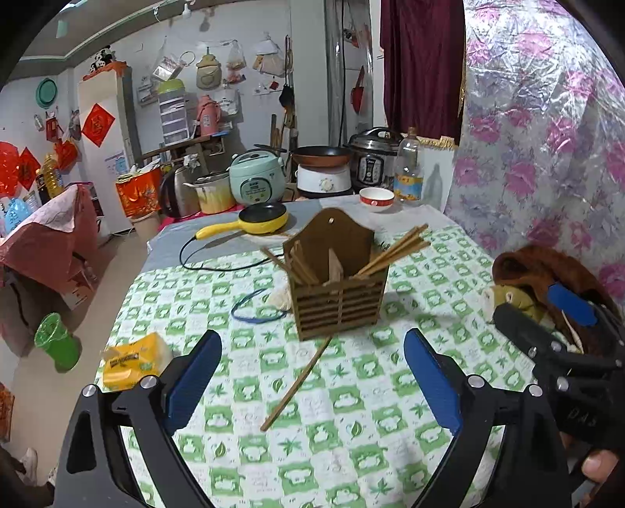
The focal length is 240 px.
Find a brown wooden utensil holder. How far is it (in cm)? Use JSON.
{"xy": [338, 294], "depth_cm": 34.7}
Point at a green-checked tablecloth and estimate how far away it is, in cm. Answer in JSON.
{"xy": [351, 430], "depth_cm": 26.3}
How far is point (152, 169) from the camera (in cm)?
139.4
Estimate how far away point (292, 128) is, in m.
2.000
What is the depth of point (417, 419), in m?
0.262
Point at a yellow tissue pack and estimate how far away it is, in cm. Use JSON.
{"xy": [132, 361], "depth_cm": 26.3}
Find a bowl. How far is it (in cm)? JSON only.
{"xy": [375, 197], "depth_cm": 77.2}
